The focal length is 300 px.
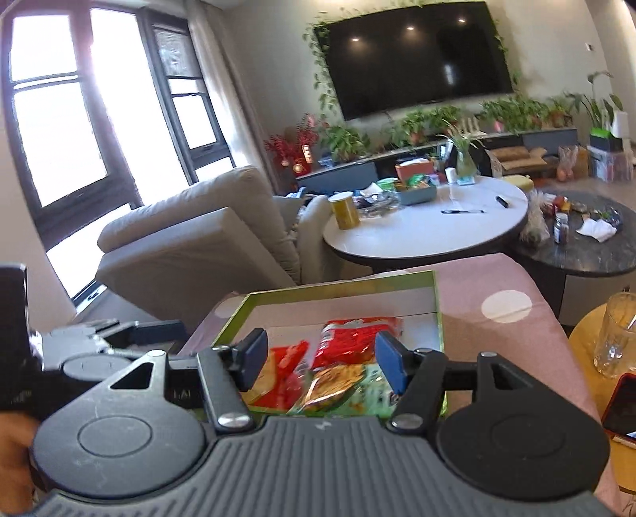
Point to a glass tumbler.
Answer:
(616, 338)

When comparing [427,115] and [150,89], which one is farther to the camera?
[427,115]

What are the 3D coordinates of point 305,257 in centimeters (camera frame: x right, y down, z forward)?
(-5.1, -2.7, 91.1)

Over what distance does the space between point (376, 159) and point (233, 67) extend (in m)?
1.496

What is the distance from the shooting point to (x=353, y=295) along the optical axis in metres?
0.394

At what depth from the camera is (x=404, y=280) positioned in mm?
365

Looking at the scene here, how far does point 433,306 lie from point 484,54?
263.2 cm

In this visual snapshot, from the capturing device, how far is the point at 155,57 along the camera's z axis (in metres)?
1.427

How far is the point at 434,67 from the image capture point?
1.926 m

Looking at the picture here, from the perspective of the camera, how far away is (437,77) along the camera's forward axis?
1.968m

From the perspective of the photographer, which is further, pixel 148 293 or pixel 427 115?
pixel 427 115

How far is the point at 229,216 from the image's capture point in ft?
1.970

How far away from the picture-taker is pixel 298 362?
323mm

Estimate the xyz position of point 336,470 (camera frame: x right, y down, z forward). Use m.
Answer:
(0.003, 0.036, 0.043)

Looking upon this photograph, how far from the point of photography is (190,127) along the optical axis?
191.2 cm

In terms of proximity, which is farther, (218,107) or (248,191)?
(218,107)

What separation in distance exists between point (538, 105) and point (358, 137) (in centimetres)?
168.3

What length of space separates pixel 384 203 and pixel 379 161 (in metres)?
1.344
